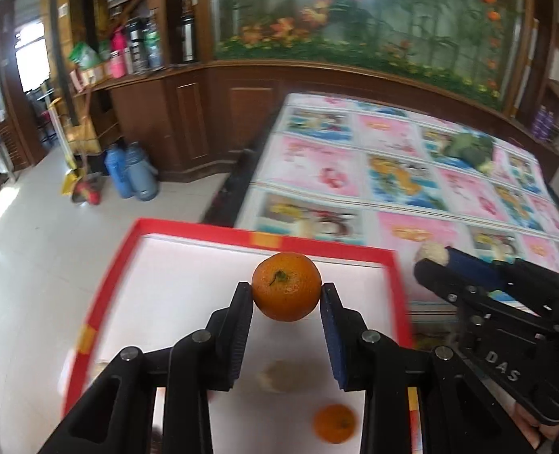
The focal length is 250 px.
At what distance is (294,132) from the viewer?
0.424 metres

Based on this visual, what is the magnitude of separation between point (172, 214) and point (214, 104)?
0.678 m

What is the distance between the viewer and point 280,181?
0.326 meters

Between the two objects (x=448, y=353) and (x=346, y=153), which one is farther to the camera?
(x=346, y=153)

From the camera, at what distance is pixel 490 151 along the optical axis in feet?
1.193

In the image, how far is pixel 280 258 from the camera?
4.65 inches

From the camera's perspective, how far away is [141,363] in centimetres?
6.1

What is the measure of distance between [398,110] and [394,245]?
410 millimetres

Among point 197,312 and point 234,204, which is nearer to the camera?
point 197,312

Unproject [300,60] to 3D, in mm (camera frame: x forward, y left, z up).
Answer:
(1048, -100, 839)

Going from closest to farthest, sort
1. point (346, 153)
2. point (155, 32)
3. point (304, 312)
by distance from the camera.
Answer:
point (304, 312) < point (346, 153) < point (155, 32)

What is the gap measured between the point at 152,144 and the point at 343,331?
159.3 centimetres

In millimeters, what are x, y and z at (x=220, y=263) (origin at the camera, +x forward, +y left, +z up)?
(230, 56, -35)

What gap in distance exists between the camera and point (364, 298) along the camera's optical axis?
0.706ft

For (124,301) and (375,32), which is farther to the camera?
(375,32)

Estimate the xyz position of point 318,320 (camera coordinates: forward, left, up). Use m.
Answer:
(0.199, -0.033, -0.079)

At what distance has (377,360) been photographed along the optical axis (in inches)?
2.47

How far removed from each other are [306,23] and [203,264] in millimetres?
1249

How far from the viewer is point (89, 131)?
135.2cm

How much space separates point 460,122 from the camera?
1026mm

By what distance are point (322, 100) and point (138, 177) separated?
1.227 meters

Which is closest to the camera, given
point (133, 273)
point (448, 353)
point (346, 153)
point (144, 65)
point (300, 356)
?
point (448, 353)

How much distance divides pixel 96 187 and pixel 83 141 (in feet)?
1.276
